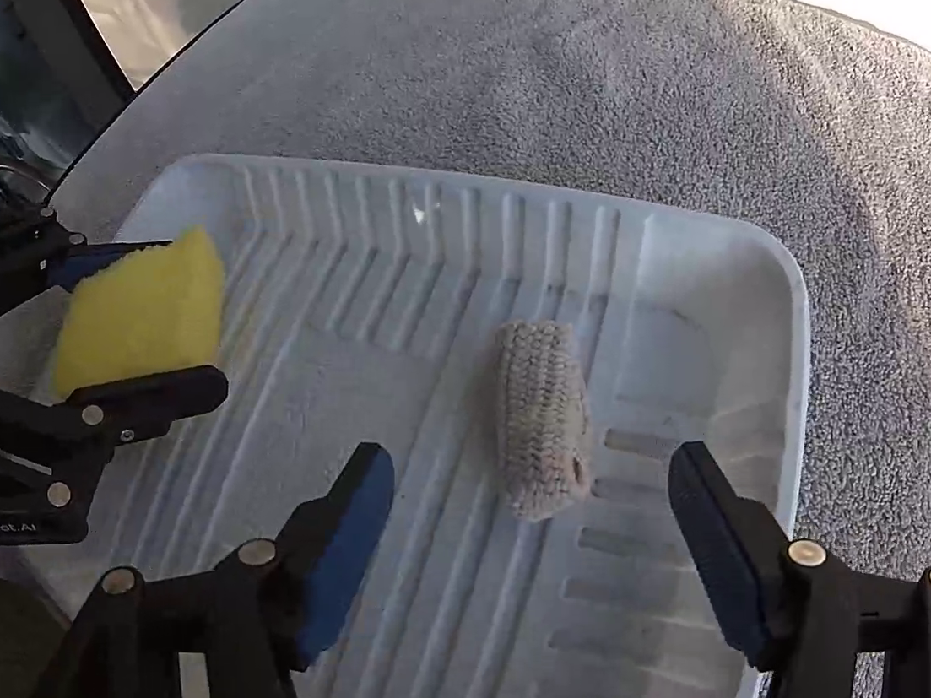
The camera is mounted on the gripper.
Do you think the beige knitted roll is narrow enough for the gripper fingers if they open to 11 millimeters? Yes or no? no
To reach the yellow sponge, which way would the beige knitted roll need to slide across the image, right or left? left
